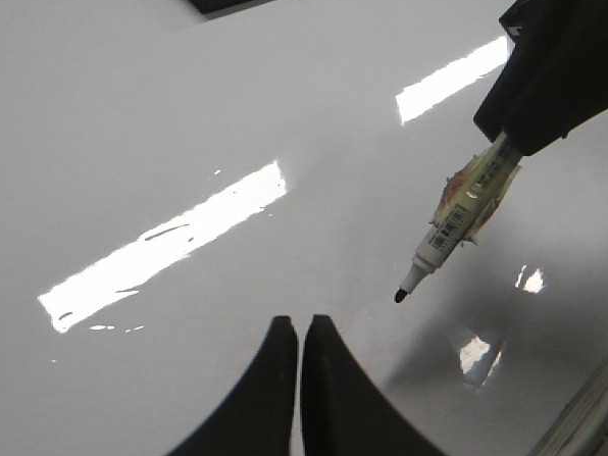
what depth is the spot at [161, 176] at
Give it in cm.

32.1 cm

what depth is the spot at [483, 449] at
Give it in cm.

28.1 cm

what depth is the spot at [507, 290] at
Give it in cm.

34.7 cm

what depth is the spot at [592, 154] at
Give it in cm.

45.8 cm

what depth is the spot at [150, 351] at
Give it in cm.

26.3 cm

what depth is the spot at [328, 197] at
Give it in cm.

34.9 cm

